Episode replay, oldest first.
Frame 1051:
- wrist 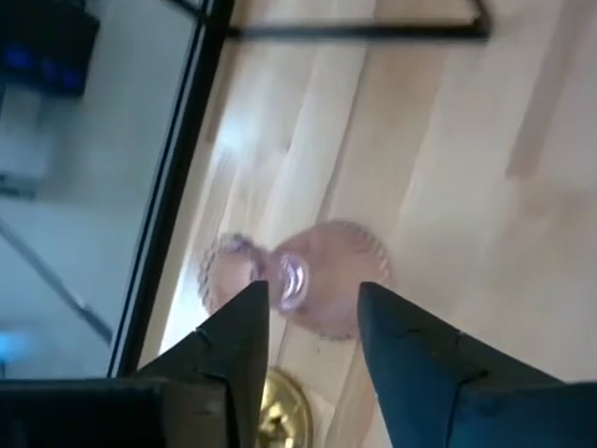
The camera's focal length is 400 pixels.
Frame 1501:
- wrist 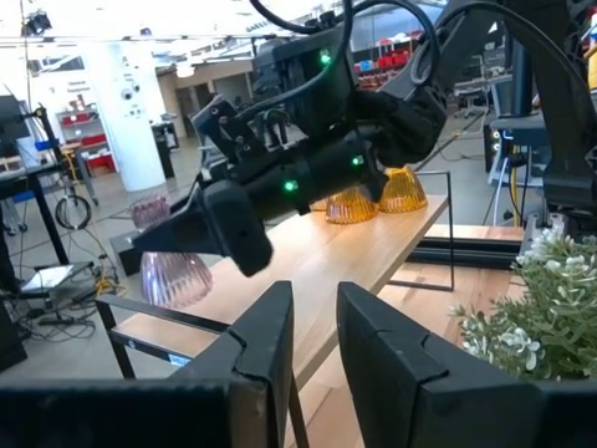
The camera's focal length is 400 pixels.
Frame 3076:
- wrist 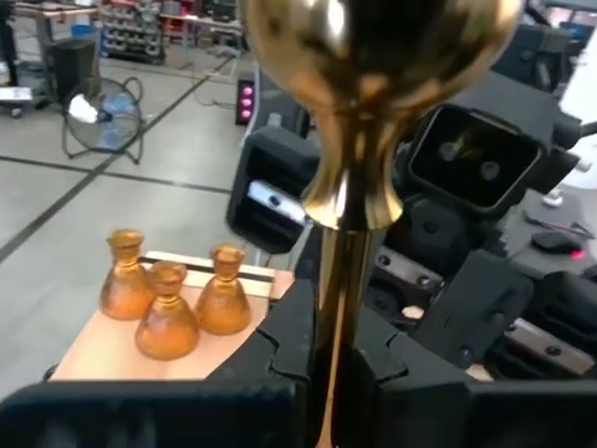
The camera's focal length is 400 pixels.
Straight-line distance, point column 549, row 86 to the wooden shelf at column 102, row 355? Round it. 0.4 m
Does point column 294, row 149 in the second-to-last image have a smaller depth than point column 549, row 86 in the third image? no
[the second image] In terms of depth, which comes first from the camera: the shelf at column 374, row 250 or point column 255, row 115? point column 255, row 115
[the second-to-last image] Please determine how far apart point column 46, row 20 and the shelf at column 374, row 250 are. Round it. 5.9 m
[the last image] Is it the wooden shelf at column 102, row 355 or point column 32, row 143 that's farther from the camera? point column 32, row 143
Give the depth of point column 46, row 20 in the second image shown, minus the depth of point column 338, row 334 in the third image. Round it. 4.7 m
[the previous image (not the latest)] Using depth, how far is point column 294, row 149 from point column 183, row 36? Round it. 5.5 m
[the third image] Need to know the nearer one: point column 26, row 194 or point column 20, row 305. point column 20, row 305
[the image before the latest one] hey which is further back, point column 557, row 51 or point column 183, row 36 point column 183, row 36
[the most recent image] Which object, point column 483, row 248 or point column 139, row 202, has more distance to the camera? point column 139, row 202
